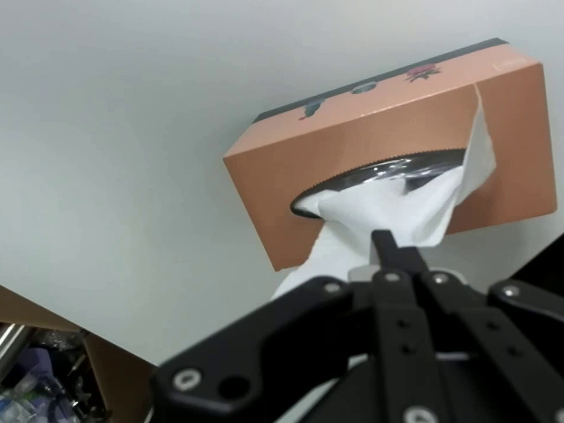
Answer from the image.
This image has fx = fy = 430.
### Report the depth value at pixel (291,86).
The distance between the lens and pixel (291,86) is 43.1 cm.

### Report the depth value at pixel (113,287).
The distance between the lens and pixel (113,287) is 61.6 cm.

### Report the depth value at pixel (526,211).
The distance between the lens and pixel (526,211) is 31.4 cm.

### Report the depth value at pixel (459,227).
The distance between the lens and pixel (459,227) is 33.1 cm.

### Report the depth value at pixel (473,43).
The distance between the lens and pixel (473,43) is 38.0 cm.

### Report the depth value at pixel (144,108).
The distance between the lens and pixel (144,108) is 47.3 cm.

